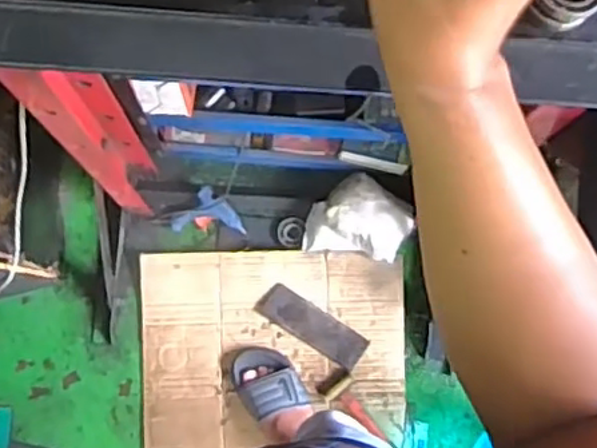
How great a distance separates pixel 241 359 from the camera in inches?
57.75

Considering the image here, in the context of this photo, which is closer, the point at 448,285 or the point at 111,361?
the point at 448,285

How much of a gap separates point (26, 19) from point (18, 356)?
3.406ft

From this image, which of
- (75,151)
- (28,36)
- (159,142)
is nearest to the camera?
(28,36)

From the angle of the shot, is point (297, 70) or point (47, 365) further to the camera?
point (47, 365)

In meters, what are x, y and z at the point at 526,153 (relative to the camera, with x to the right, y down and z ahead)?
(0.120, -0.037, 0.408)

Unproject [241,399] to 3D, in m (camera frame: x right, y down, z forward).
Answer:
(-0.109, 0.332, 1.452)

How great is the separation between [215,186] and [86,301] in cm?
33.8

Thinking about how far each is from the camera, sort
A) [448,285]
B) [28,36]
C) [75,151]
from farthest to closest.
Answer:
[75,151] → [28,36] → [448,285]

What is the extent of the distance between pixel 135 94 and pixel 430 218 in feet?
2.71

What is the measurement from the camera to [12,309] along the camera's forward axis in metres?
1.49

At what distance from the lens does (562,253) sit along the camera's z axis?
412 mm

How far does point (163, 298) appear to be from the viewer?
1481mm

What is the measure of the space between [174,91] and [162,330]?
0.51 m

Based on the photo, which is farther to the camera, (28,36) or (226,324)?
(226,324)

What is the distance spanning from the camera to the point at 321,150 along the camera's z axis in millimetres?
1429

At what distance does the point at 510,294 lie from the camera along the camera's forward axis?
39.8 cm

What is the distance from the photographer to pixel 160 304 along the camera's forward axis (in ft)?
4.85

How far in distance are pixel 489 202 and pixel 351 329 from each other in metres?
1.10

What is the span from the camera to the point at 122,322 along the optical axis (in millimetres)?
1494

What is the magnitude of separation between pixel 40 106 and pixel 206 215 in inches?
25.37

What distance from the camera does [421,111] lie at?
388 mm

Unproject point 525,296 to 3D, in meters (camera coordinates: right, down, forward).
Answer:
(0.117, 0.037, 0.397)
